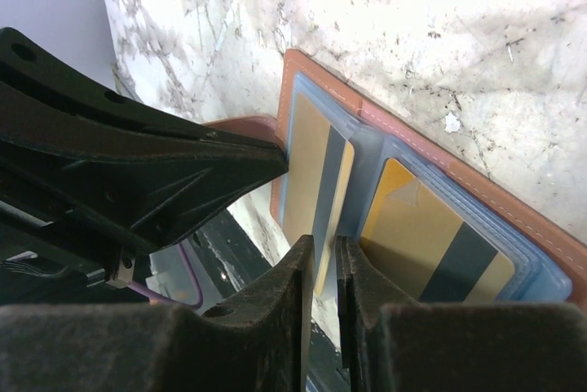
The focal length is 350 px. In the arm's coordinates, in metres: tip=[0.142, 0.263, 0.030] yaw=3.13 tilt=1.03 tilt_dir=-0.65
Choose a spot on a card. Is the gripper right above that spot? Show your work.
Card: pixel (420, 242)
Going straight down, the gripper lands at: (360, 230)
Error right in the image ≈ 0.042 m
Error up in the image ≈ 0.013 m (measured in the arm's xy plane; from this camera angle, the point appears below the landing spot)
Image right, in the arm's axes = (cos(yaw), sin(yaw)) = (cos(3.13), sin(3.13)) = (-1.000, 0.012)
Image up, in the arm's axes = (-sin(yaw), cos(yaw)) = (-0.012, -1.000)
Move = error right × image right + error up × image up = 0.042 × (-1.000, 0.012) + 0.013 × (-0.012, -1.000) = (-0.042, -0.012) m
Target = tip + move = (0.142, 0.263) + (-0.042, -0.012) = (0.100, 0.251) m
Distance to move = √((-0.042)² + (-0.012)²) = 0.044 m
Lined up (within 0.02 m)? 0.044 ≥ 0.02, so no
